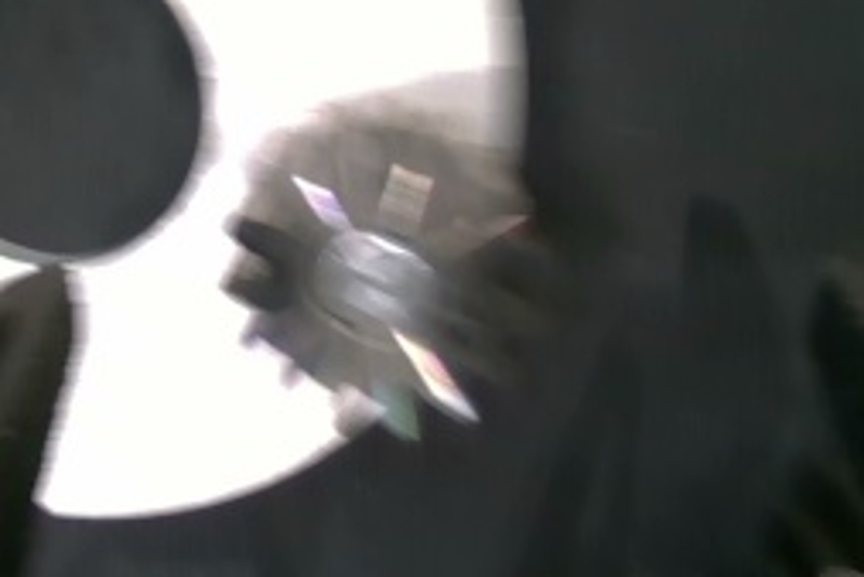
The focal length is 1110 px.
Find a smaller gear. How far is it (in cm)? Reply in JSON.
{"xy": [377, 220], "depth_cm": 14.6}
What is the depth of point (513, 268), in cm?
15.1
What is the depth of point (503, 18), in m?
0.159
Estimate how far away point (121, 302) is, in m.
0.174
